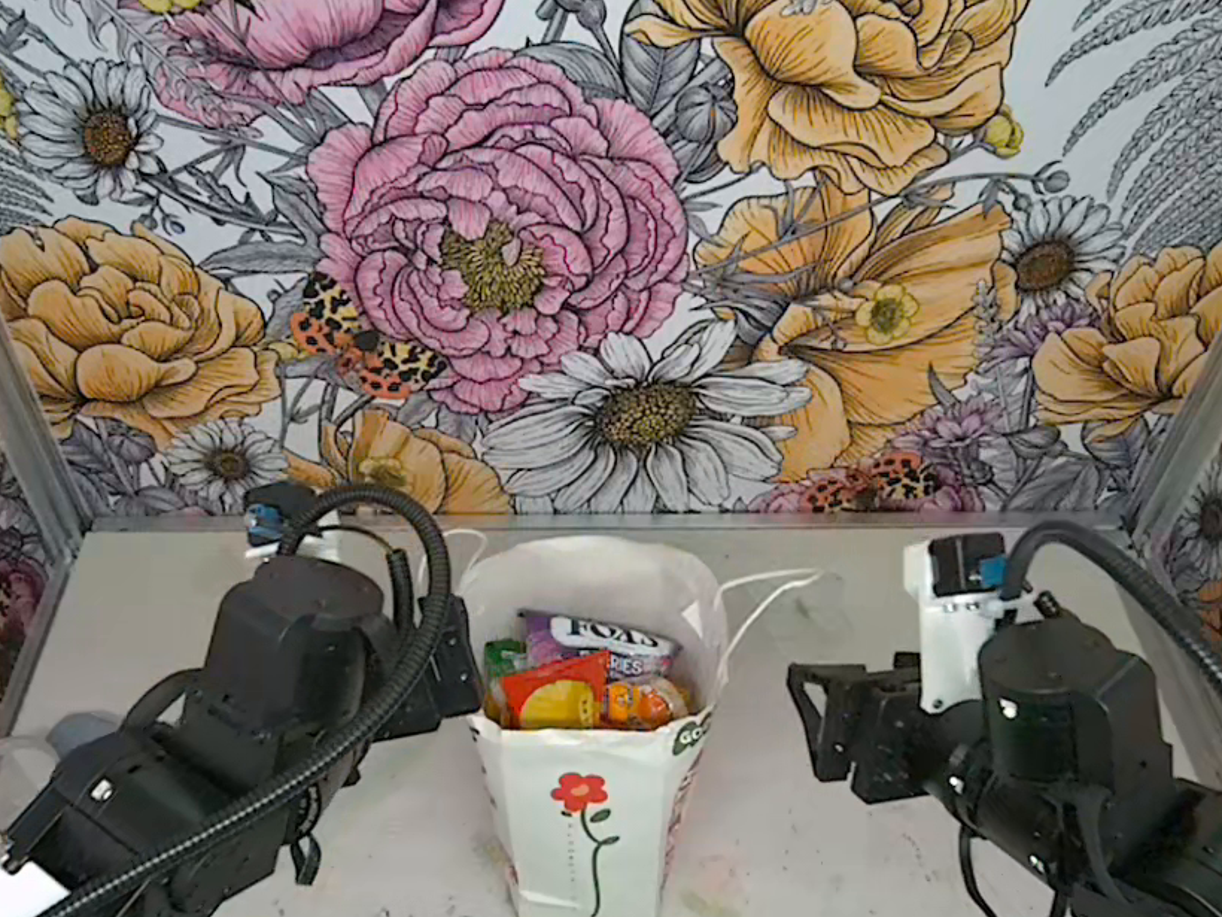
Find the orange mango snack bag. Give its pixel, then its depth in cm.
(628, 704), 82.6 cm
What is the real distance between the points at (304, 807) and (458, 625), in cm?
14.2
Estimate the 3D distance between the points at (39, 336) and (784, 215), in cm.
70.4
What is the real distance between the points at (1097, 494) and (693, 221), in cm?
58.7
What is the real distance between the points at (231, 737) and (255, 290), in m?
0.684
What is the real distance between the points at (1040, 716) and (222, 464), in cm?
94.1
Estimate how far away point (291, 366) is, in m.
1.110
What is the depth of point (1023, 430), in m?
1.195
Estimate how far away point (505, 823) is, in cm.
81.0
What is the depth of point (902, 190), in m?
0.988
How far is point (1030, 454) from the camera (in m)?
1.222
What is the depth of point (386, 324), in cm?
107.4
